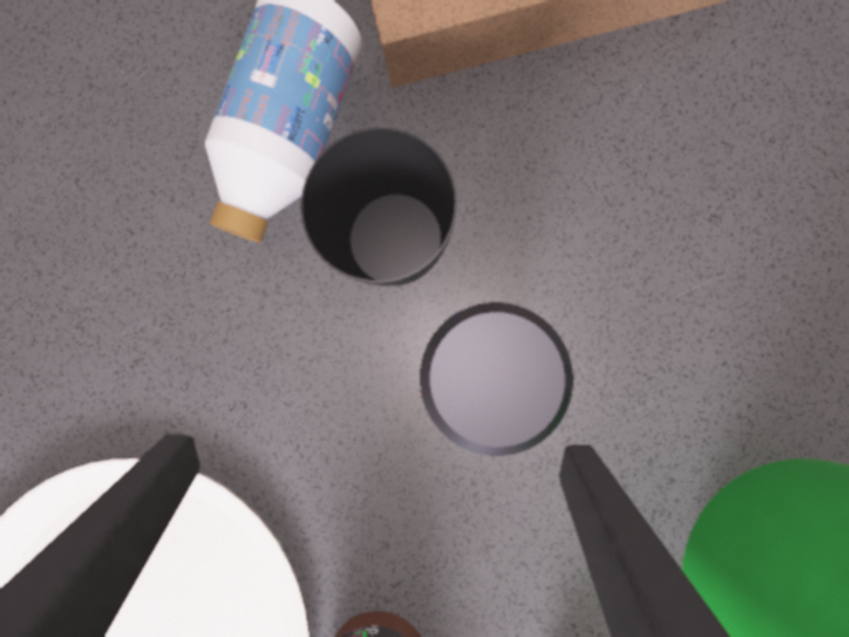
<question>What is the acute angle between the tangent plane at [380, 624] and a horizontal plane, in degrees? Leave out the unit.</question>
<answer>89</answer>
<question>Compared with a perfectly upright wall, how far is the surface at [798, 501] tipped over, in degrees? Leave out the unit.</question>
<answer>6</answer>
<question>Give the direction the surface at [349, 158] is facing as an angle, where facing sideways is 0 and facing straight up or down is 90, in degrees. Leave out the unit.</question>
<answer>5</answer>
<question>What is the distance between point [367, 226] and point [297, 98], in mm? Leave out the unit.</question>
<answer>81</answer>
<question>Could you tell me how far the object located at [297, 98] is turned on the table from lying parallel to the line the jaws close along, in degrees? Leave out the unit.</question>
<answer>72</answer>
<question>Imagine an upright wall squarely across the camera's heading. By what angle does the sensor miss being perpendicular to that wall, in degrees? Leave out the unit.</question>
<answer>5</answer>
